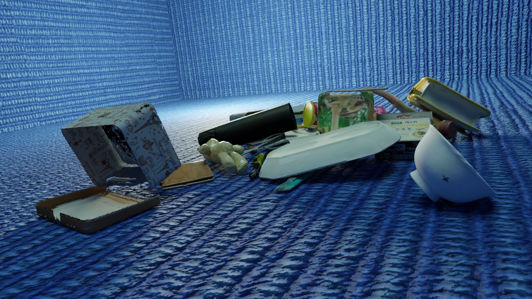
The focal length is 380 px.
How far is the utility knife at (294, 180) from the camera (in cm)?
67.5
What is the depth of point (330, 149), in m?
0.690
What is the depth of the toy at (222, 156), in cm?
80.3
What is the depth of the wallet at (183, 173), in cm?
76.4
